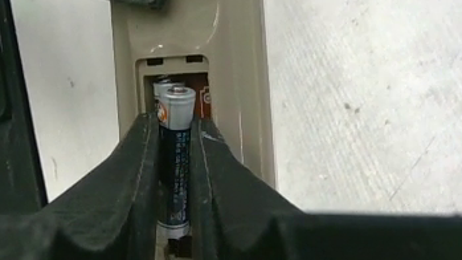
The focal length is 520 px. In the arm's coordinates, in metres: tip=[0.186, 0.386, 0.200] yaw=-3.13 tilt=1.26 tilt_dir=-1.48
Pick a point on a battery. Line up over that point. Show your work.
Battery: pixel (178, 100)
Where the gripper would land: (175, 130)
Gap right in the picture ≈ 0.003 m
Gap up in the picture ≈ 0.006 m
Picture right, in the arm's axes = (cos(yaw), sin(yaw)) = (cos(-3.13), sin(-3.13)) = (-1.000, -0.012)
Picture up, in the arm's axes = (-sin(yaw), cos(yaw)) = (0.012, -1.000)
Move = gap right × picture right + gap up × picture up = 0.003 × (-1.000, -0.012) + 0.006 × (0.012, -1.000) = (-0.003, -0.006) m
Target = tip + move = (0.186, 0.386) + (-0.003, -0.006) = (0.183, 0.380) m
Length of the move = √((-0.003)² + (-0.006)²) = 0.007 m
Lined up already (within 0.02 m)? 0.007 < 0.02, so yes
